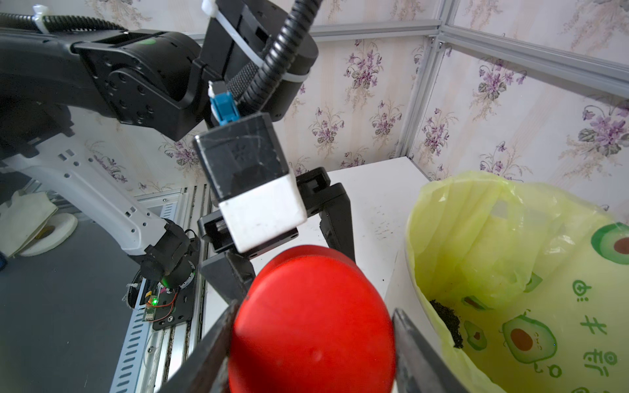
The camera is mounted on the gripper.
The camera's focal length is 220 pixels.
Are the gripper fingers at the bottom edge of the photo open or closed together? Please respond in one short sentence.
The fingers are open, with a rounded object between them.

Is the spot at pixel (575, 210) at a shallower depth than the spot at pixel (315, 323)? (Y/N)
N

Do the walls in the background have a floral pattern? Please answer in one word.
Yes

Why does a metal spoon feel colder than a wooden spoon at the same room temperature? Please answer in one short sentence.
Metal conducts heat away from the hand faster than wood does.

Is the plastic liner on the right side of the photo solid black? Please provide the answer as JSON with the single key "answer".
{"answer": "no"}

